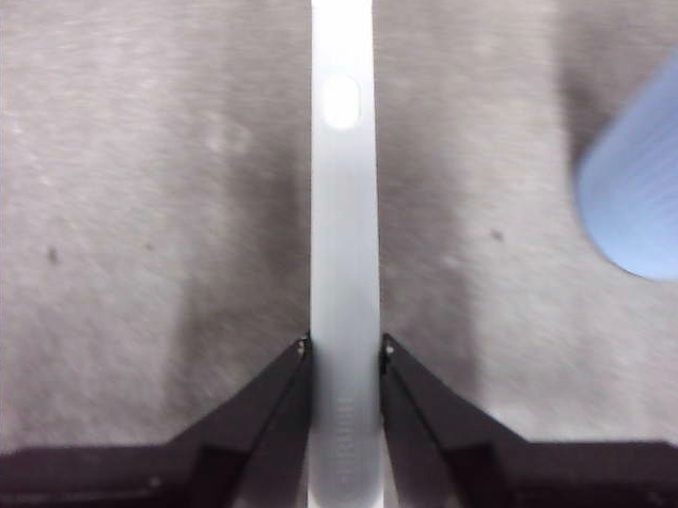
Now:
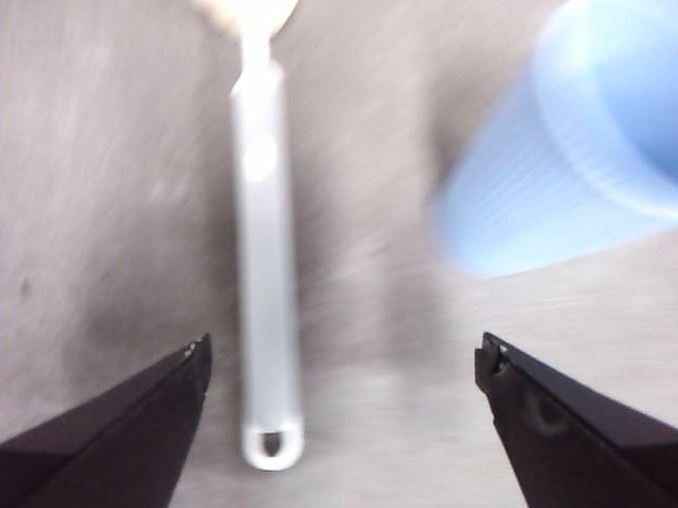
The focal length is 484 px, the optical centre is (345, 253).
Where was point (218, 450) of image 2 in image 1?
hidden
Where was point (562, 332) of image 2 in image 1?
out of view
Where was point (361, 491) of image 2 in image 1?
out of view
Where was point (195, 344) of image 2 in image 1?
on the gripper
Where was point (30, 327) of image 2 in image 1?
[59, 310]
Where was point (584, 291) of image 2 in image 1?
out of view
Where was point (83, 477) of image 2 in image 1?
on the gripper
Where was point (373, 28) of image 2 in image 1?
out of view
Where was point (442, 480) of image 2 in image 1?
out of view
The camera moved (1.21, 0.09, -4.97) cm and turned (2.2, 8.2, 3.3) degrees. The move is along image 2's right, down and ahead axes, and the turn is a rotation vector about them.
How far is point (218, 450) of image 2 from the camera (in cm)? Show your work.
Same point in image 1: hidden, so can't triangulate
Depth by eye ≈ 18.6 cm
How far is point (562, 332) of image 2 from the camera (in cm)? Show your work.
Same point in image 1: out of view, so can't triangulate
Depth by eye ≈ 24.1 cm
